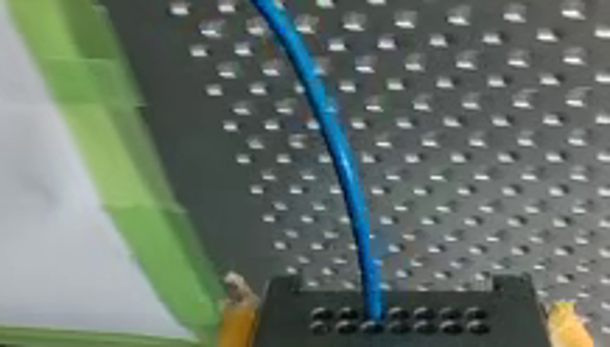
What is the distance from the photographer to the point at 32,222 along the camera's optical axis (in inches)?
18.85

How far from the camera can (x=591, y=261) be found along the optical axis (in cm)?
38.2

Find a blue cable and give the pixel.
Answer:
(314, 90)

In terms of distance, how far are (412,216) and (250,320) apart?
0.879 ft

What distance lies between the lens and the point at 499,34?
1.015 feet

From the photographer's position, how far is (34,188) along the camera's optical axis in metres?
0.457

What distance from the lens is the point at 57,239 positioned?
0.483 metres

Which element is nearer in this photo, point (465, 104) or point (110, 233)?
point (465, 104)

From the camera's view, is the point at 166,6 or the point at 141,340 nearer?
the point at 166,6

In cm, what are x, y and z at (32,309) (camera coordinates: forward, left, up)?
(55.1, 17.2, -8.7)

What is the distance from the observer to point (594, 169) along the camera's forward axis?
0.338 meters

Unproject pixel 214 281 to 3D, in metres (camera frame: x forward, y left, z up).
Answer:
(0.472, 0.050, -0.060)

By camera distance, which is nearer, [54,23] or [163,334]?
[54,23]

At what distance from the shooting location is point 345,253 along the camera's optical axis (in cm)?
42.2

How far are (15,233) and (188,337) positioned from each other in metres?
0.117

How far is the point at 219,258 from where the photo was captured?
455 mm

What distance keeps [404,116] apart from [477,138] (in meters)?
0.032

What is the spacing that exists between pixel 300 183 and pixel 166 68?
0.079 metres
